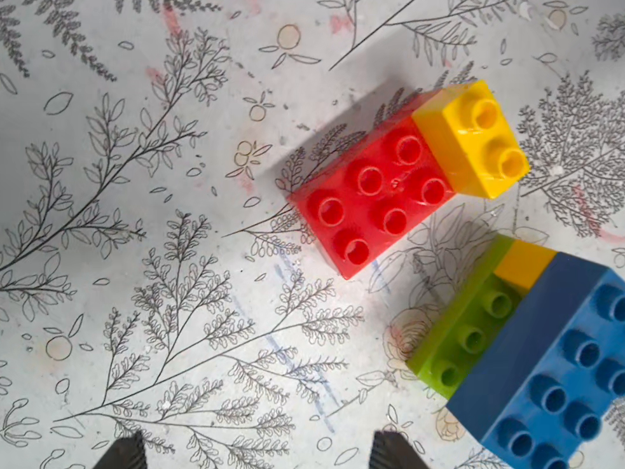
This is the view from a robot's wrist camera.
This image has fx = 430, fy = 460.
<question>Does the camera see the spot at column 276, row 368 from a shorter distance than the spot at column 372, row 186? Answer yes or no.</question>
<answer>No.</answer>
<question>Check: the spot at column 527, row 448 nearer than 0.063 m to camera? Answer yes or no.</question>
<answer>No.</answer>
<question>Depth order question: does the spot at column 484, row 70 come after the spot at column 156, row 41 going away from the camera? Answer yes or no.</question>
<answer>Yes.</answer>
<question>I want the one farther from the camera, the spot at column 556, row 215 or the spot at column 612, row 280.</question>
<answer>The spot at column 556, row 215.</answer>
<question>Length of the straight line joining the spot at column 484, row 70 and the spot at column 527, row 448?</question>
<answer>Approximately 0.124 m.</answer>
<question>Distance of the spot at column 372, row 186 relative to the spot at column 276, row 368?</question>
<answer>Approximately 0.077 m.</answer>
